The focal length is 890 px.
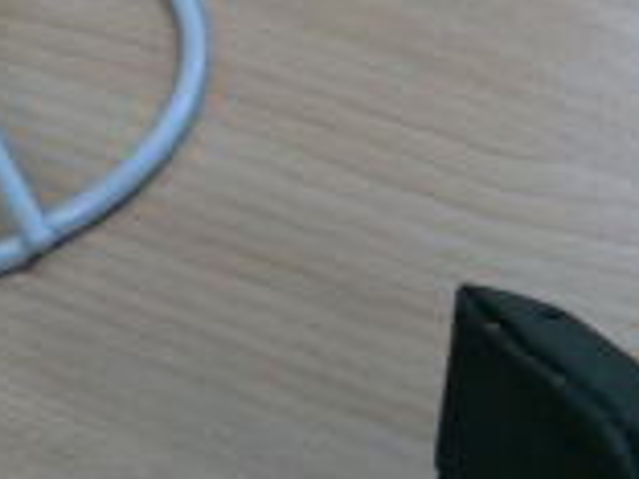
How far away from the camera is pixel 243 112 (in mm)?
190

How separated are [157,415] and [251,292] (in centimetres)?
3.1

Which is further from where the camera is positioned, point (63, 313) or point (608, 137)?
point (608, 137)

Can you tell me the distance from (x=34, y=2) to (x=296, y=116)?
0.07 metres

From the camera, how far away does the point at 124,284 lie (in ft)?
0.51

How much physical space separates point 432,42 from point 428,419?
3.88 inches

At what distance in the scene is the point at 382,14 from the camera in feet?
0.72

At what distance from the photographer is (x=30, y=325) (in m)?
0.15

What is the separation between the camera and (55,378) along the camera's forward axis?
14.2 centimetres

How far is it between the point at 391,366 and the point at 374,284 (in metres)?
0.02

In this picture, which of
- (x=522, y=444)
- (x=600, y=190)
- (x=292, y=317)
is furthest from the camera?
(x=600, y=190)

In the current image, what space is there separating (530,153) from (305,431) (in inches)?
3.32

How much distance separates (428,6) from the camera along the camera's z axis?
22.6cm

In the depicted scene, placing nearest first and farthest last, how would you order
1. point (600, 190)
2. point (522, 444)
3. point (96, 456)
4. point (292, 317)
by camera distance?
point (522, 444) → point (96, 456) → point (292, 317) → point (600, 190)

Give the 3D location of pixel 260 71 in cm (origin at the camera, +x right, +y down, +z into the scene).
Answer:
(-1.4, -3.7, 19.9)

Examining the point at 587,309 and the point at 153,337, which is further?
the point at 587,309

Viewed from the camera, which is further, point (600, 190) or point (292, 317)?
point (600, 190)

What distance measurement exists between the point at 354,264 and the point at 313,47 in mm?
61

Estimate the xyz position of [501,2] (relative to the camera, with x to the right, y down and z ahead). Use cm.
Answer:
(4.2, -5.7, 23.1)

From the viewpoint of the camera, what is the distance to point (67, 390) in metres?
0.14

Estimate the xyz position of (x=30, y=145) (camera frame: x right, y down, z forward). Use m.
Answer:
(-0.058, -0.019, 0.173)

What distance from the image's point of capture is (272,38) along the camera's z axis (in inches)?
8.17

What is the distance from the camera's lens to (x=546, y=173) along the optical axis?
196 mm
